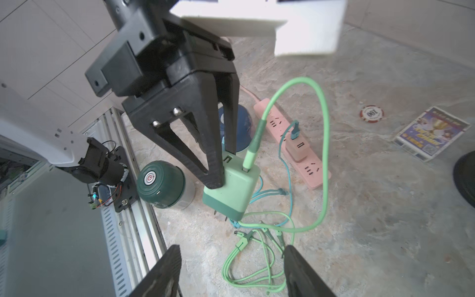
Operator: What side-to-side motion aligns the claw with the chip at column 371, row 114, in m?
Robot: right 0.301 m
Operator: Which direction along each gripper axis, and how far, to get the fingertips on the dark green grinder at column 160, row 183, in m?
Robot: left 0.133 m, down 0.094 m, forward 0.197 m
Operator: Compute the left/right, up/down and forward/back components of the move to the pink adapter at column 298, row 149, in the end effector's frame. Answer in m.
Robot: right 0.120 m, down 0.033 m, forward 0.211 m
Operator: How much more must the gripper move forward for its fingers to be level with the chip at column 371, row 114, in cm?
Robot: 29.7 cm
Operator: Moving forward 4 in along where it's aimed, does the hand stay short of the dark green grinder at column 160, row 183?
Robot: yes
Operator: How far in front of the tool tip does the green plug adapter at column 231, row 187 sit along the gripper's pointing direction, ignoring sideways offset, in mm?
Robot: 57 mm
